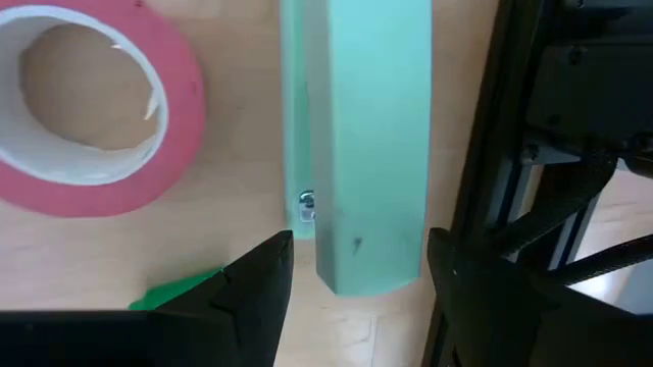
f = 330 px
1. Holding the gripper in place, does the pink-red tape roll near (88, 112) have to shift left to align with it horizontally? Reply YES or NO.
NO
2. Which way, left or right, should the mint-green stapler near (364, 133) be dragged across the image to reach the pink-red tape roll near (88, 112)?
Left
